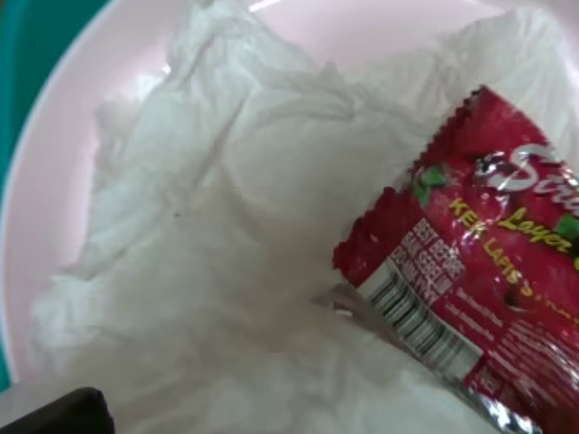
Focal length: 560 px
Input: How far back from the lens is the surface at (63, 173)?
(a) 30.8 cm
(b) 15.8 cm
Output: (b) 15.8 cm
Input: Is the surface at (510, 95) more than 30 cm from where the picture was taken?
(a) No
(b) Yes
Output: (a) No
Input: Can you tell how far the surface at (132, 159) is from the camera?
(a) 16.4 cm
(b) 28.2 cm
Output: (a) 16.4 cm
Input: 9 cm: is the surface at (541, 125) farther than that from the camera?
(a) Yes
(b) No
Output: (a) Yes
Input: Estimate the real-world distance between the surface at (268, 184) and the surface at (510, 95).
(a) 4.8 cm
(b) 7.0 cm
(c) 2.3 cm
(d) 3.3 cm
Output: (b) 7.0 cm
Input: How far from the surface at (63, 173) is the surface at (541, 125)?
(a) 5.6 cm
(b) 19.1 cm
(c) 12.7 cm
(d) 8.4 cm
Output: (c) 12.7 cm
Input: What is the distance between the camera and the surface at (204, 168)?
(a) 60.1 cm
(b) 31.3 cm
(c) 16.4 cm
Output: (c) 16.4 cm
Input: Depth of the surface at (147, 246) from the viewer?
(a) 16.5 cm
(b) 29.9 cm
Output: (a) 16.5 cm
